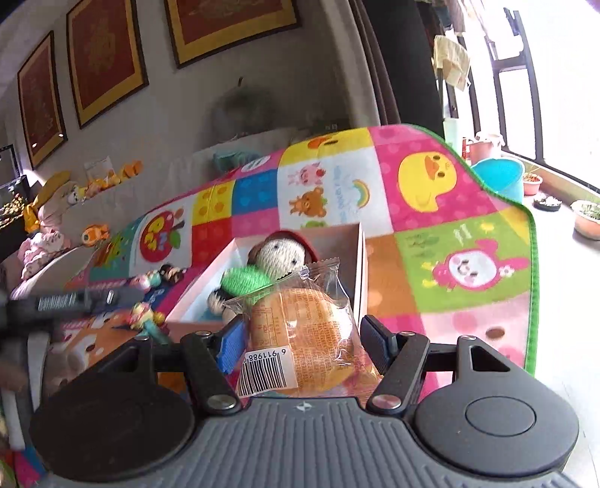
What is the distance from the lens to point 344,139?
564 mm

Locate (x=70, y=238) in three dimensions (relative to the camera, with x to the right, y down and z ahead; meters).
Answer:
(-1.663, -0.107, 1.480)

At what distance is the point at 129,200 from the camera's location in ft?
4.310

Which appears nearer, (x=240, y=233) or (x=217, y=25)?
(x=240, y=233)

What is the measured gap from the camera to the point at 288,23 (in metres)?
1.025

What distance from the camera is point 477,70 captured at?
2.332m

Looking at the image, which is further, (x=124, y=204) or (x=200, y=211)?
(x=124, y=204)

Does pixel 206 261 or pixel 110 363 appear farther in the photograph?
pixel 206 261

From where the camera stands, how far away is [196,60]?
1.149 metres

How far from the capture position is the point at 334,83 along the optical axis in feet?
3.781

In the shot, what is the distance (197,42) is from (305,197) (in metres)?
1.296

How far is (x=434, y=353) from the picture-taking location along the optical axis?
0.085 meters

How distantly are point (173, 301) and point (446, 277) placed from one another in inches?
16.78

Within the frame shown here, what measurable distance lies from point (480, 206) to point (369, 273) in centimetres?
25.7

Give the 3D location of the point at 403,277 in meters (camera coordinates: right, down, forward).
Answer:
(0.132, 0.033, 0.355)

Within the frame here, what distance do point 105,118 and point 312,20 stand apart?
4.588 feet

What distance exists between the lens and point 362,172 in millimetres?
502
